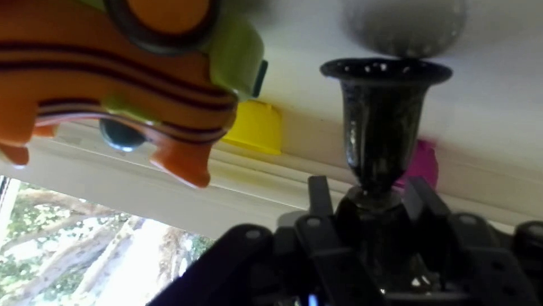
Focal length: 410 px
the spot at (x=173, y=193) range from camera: 43.5 centimeters
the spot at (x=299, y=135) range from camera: 35.7 centimeters
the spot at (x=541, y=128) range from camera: 19.1 centimeters
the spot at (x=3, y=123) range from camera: 10.9 centimeters
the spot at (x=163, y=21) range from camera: 10.5 centimeters
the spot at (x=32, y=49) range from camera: 10.9 centimeters
